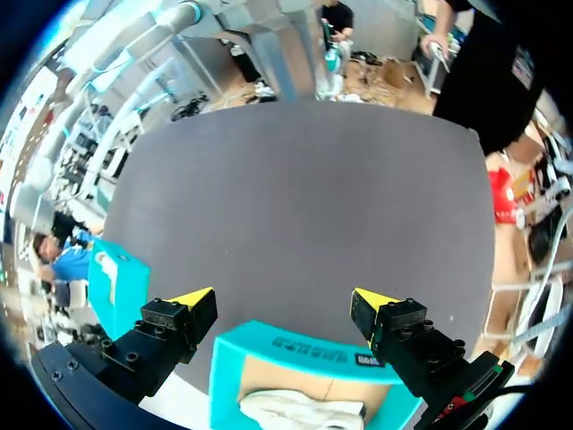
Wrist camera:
The image puts the box near (x=235, y=376) at a depth of 319mm.
The distance between the camera and the surface at (x=175, y=245) comes out to 506mm.
The surface at (x=341, y=170) is at a depth of 423mm.
By my estimate, the surface at (x=341, y=124) is 459mm from the camera.
Between the surface at (x=287, y=188) and the surface at (x=363, y=206), the one that lies farther from the camera is the surface at (x=287, y=188).
The distance from the camera to the surface at (x=429, y=165) is 362mm.
From the lens, the surface at (x=294, y=263) is about 396mm away.
